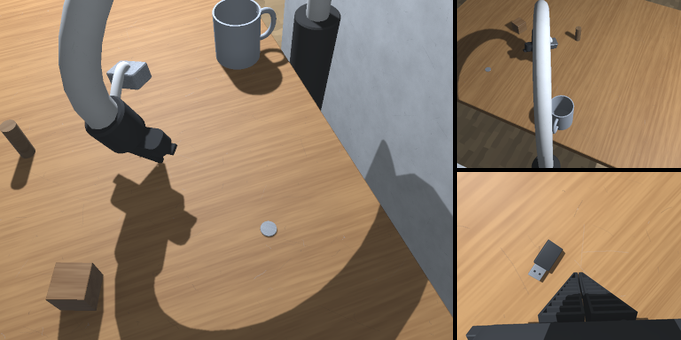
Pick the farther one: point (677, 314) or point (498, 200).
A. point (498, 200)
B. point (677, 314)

B

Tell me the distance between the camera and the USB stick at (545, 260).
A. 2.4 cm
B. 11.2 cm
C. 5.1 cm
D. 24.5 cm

B

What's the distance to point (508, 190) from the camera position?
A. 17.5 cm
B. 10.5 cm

B

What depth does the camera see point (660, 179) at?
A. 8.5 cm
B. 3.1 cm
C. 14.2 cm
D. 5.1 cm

C

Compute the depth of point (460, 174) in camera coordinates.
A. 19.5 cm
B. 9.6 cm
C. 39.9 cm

B

